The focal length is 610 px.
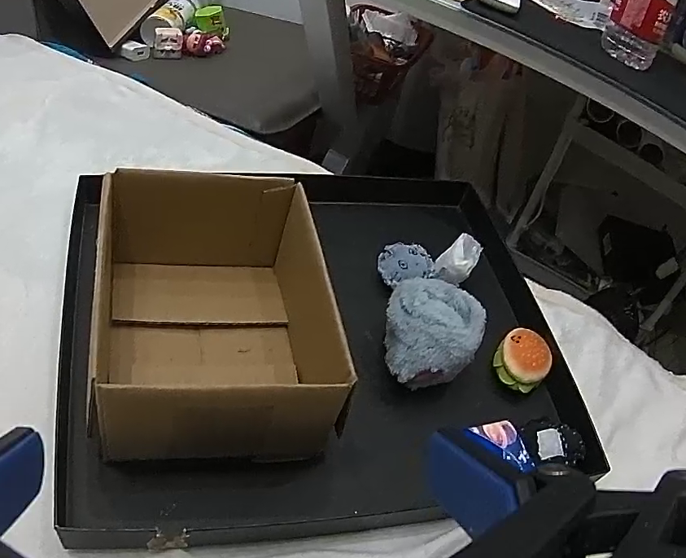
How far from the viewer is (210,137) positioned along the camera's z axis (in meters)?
0.670

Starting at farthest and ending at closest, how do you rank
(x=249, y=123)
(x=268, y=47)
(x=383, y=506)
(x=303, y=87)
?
(x=268, y=47) > (x=303, y=87) > (x=249, y=123) > (x=383, y=506)

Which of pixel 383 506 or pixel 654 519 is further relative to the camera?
pixel 383 506

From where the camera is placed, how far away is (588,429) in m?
0.473

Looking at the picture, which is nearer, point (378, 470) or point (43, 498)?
point (43, 498)

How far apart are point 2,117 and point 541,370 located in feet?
2.138

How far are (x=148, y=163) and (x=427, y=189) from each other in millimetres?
305

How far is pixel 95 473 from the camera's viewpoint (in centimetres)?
36.6

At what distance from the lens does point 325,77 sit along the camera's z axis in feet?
2.582

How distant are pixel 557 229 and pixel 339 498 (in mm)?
745

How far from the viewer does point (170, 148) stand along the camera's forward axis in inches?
25.51

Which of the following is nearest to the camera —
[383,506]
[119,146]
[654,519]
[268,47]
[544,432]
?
[654,519]

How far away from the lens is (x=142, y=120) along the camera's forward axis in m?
0.670

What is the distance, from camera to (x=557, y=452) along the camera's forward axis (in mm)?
455

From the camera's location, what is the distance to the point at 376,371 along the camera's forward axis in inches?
19.47

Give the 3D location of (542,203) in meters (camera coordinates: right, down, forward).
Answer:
(0.338, -0.125, 0.978)

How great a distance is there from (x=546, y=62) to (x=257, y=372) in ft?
1.304

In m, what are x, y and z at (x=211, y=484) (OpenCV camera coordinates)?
(-0.085, 0.139, 0.386)

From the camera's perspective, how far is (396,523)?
38.7cm

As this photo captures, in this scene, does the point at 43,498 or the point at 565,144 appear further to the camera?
the point at 565,144

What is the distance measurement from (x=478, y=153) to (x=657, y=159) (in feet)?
0.939

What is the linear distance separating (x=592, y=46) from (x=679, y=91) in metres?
0.114

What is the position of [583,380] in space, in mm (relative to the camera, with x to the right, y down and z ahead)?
(230, 92, 536)
